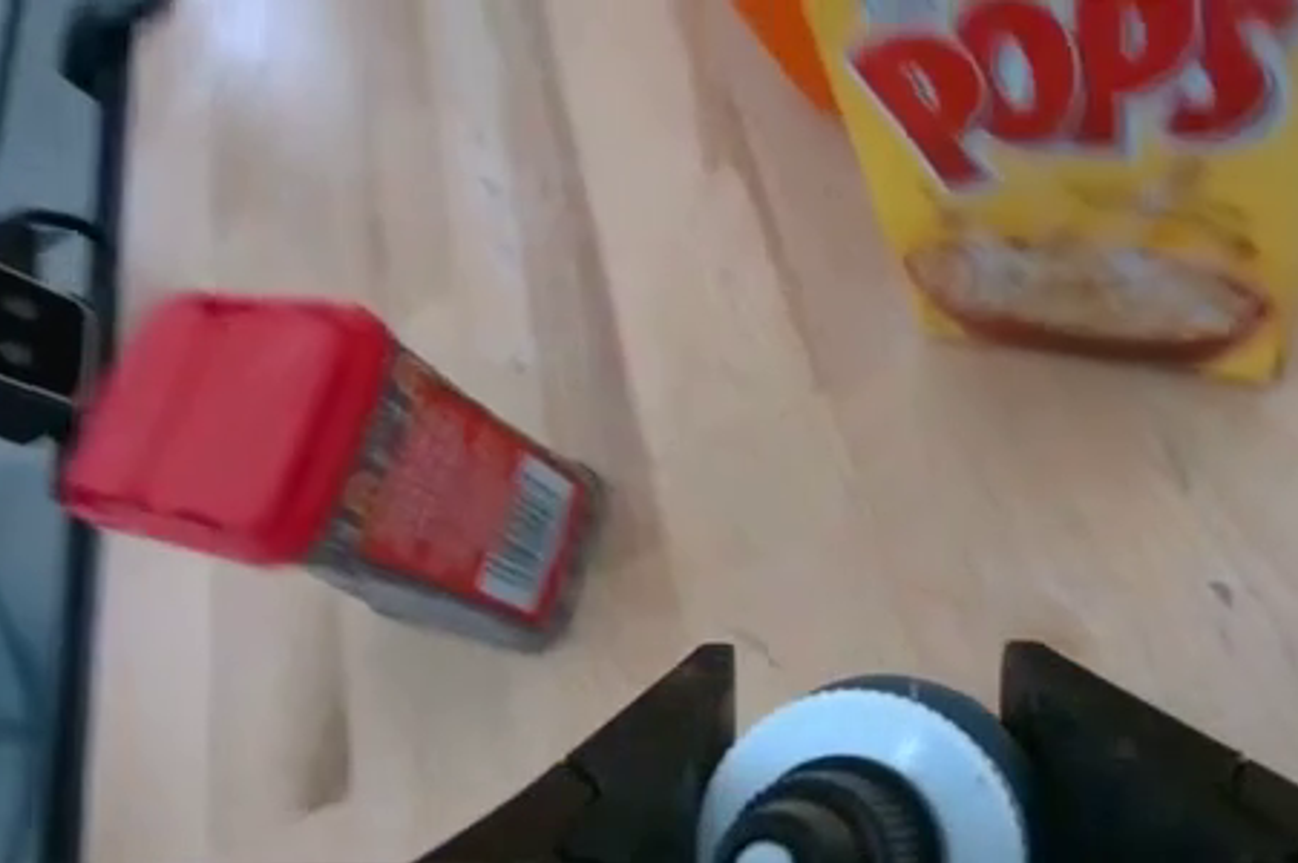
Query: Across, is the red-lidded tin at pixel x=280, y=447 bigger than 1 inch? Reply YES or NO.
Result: YES.
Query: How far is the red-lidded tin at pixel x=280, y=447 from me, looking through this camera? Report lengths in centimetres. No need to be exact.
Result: 15 centimetres.
